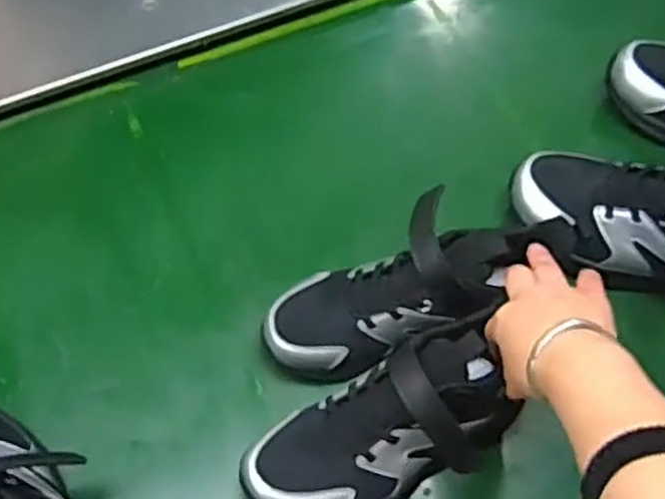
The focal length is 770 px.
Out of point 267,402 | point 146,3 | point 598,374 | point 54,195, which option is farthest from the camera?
point 146,3

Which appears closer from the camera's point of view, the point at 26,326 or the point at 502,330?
the point at 502,330

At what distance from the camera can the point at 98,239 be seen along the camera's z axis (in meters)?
0.658

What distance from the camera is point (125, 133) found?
71.6 cm

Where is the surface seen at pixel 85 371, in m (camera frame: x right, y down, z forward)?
(-0.203, 0.101, 0.604)

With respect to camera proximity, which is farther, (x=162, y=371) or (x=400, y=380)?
(x=162, y=371)

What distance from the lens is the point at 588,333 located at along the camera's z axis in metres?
0.455

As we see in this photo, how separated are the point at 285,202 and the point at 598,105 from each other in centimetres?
32.0

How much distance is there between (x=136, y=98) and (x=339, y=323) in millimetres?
318

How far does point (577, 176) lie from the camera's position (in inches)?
26.09

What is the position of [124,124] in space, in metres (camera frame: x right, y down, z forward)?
(-0.198, -0.115, 0.722)

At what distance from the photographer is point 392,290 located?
58.4 cm

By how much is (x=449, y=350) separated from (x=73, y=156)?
1.282ft

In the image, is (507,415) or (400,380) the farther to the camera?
(507,415)

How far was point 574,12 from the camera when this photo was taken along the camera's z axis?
2.726 feet

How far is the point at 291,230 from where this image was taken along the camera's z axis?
67.4 centimetres

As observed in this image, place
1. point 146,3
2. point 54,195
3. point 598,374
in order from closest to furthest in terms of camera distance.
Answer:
point 598,374
point 54,195
point 146,3

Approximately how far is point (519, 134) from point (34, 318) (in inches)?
18.63

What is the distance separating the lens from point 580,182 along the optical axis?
66.0 cm

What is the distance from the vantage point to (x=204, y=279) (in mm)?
642

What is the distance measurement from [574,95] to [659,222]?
0.202 metres

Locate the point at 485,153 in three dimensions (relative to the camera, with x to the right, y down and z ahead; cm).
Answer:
(13.8, -8.5, 74.0)

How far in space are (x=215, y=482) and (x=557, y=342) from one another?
272 millimetres
